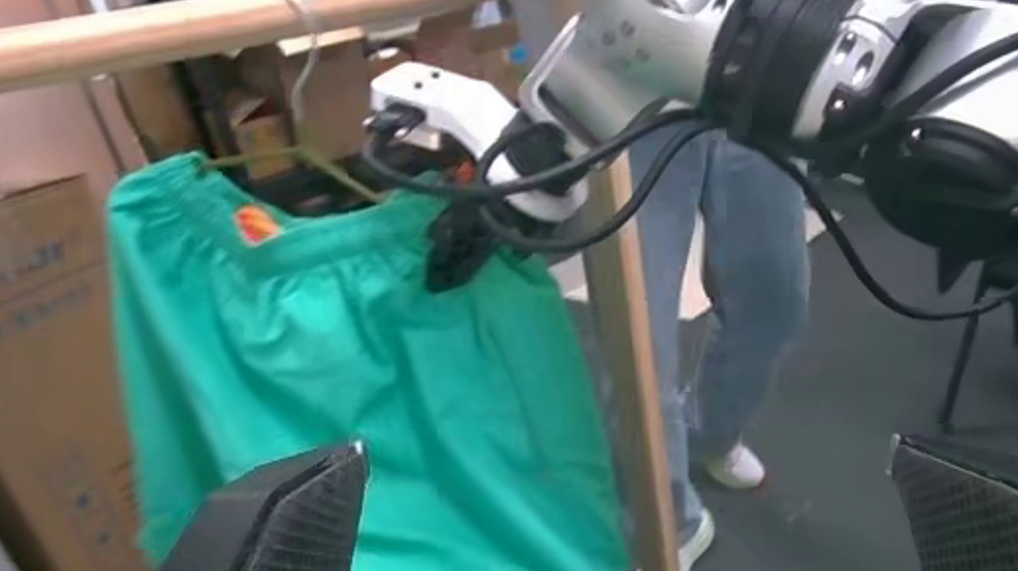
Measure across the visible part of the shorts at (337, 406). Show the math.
Actual size ≈ 28.9 cm
Endpoints: (118, 364), (613, 459)
Apparent size = √((613 − 118)² + (459 − 364)²) = 504 px
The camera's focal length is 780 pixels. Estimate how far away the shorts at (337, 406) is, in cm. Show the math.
Depth = focal length × actual size / apparent size = 780 × 28.9 / 504 = 44.7 cm
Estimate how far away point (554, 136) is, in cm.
37.8
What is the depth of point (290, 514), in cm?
7.9
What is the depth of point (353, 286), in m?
0.45
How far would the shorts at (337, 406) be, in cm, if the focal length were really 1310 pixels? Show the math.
Depth = focal length × actual size / apparent size = 1310 × 28.9 / 504 = 75.1 cm
